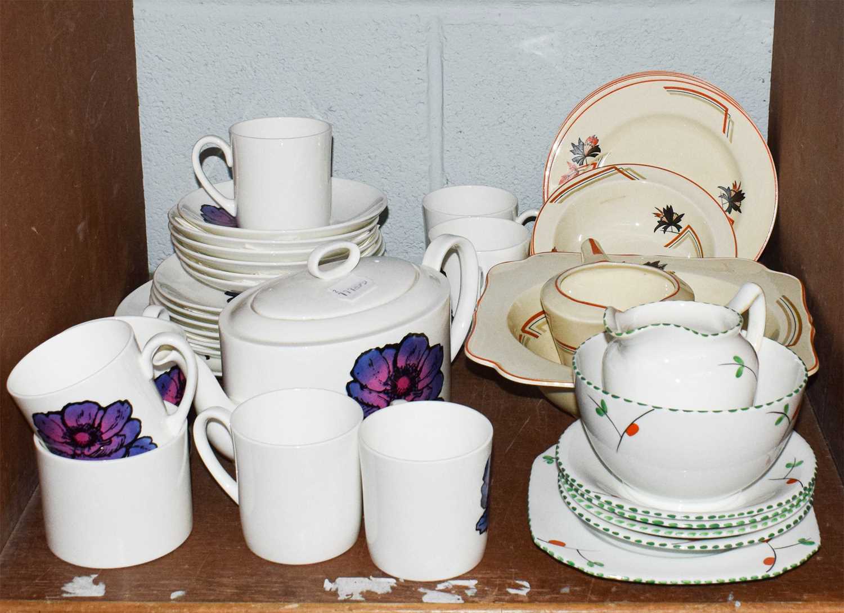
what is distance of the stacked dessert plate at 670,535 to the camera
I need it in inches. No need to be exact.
About 29in from the camera.
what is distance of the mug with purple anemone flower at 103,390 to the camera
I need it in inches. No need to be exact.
About 30in from the camera.
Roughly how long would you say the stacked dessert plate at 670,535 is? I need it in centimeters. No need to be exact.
around 15cm
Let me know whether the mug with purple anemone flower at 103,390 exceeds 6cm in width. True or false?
True.
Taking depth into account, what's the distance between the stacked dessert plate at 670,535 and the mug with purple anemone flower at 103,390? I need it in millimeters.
They're about 300mm apart.
